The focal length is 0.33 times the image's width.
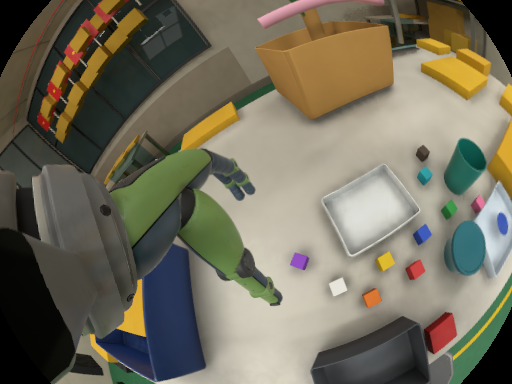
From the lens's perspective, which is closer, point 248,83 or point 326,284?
point 326,284

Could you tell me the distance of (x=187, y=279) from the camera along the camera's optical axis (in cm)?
40.7

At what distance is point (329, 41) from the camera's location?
0.290 metres

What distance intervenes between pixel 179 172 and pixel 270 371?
1.362ft

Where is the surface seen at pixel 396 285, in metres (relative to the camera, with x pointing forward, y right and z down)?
(0.203, 0.263, 0.175)

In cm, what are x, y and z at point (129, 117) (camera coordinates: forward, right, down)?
(254.8, -259.3, -152.7)

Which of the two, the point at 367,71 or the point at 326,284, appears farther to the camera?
the point at 367,71

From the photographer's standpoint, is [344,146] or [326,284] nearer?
[326,284]

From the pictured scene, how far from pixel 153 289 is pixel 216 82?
3.284m

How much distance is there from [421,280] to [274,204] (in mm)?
390

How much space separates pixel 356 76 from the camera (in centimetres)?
37.7

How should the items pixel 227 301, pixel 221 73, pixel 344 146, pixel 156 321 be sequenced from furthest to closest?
pixel 221 73, pixel 344 146, pixel 227 301, pixel 156 321

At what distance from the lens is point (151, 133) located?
9.831ft

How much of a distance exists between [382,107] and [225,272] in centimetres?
63.6

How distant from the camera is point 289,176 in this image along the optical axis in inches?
17.65

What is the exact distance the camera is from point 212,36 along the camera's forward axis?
1.929m

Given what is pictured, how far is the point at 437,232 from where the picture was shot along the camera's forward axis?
196mm

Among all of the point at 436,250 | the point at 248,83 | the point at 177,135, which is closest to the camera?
the point at 436,250

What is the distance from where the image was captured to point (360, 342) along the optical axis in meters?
0.163

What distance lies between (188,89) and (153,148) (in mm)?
1578

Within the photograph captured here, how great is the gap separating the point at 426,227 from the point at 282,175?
38.0cm

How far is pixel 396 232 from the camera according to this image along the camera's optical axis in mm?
252

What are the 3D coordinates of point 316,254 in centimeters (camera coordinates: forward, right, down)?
(31.7, 12.4, 12.9)
